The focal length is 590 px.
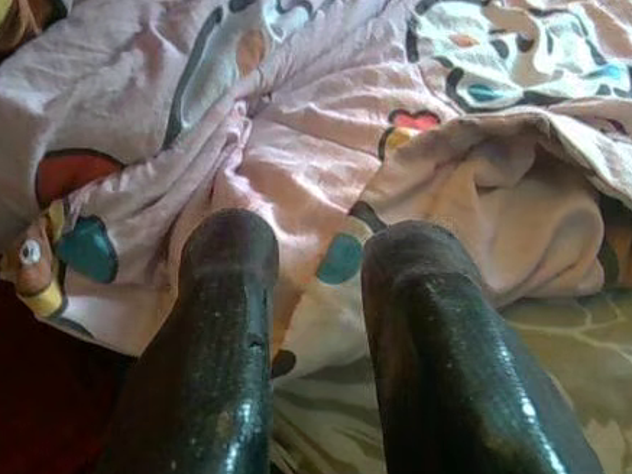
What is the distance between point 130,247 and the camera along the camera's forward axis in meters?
0.341

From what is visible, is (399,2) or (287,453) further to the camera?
(399,2)

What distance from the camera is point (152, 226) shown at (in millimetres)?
344

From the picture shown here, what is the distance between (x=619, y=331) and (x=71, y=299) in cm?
31.6

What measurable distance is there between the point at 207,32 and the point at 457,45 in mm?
229

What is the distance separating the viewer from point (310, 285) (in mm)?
297

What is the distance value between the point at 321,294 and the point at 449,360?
23.4 centimetres

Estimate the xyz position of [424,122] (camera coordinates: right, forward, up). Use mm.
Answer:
(75, 413, 81)

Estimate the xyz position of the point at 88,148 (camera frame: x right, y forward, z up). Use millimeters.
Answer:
(-132, 328, 52)

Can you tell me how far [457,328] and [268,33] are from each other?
1.175 feet

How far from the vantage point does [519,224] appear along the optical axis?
1.069 ft

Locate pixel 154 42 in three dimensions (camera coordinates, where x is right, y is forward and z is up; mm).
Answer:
(-101, 351, 121)

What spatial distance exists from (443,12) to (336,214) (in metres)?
0.283

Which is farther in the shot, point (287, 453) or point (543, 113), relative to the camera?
point (287, 453)

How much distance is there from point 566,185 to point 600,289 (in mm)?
64

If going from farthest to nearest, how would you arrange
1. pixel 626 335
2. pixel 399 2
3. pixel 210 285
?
pixel 399 2 > pixel 626 335 > pixel 210 285

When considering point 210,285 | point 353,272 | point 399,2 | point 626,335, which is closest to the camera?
point 210,285

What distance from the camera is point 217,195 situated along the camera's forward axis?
0.349 meters

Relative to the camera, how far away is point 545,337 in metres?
0.341

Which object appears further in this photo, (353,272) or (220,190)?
(220,190)

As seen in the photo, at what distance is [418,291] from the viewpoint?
0.075 meters

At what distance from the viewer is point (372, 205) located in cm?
31.1

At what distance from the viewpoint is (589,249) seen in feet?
1.079
